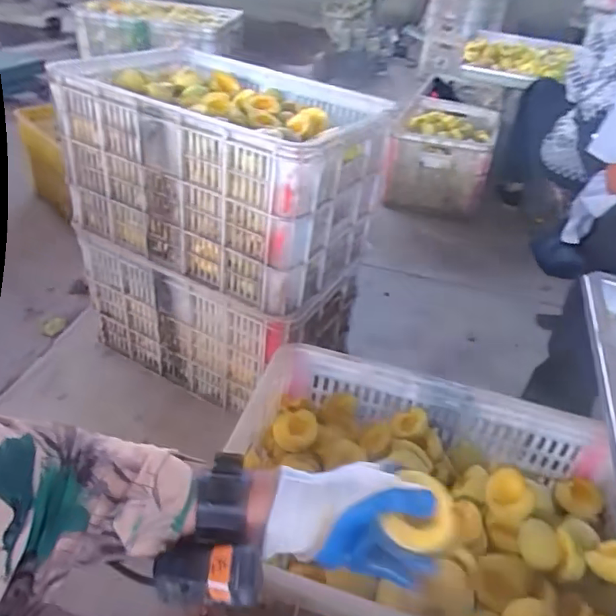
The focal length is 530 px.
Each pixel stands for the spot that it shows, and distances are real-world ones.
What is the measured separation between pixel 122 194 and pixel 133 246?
0.101 meters

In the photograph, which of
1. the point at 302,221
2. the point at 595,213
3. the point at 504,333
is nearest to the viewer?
the point at 302,221

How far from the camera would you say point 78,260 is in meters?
1.555

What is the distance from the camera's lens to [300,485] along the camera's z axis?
0.386m

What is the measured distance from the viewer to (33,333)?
126.9cm

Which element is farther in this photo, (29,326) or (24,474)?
(29,326)

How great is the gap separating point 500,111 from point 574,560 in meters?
1.890

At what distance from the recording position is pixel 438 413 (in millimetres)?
824

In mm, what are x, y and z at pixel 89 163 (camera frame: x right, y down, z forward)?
(-372, -246, 902)

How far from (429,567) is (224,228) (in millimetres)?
559

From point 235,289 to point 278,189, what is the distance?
21.6 cm

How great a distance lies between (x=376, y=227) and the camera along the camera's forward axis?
1.801 meters

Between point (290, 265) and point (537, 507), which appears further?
point (290, 265)

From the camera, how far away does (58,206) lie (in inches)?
68.02

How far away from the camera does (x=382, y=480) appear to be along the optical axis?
0.407 m

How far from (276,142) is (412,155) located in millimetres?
1184

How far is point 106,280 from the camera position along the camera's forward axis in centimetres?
106.1

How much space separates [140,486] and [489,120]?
212.3cm

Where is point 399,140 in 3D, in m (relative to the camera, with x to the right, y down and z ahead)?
(0.303, -0.558, 1.763)

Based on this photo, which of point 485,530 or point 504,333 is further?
point 504,333

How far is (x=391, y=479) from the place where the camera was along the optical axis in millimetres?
412

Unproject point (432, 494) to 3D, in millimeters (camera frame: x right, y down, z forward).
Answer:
(102, 154, 438)

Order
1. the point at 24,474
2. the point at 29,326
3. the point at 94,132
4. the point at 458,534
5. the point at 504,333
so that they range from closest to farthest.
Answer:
the point at 24,474
the point at 458,534
the point at 94,132
the point at 29,326
the point at 504,333
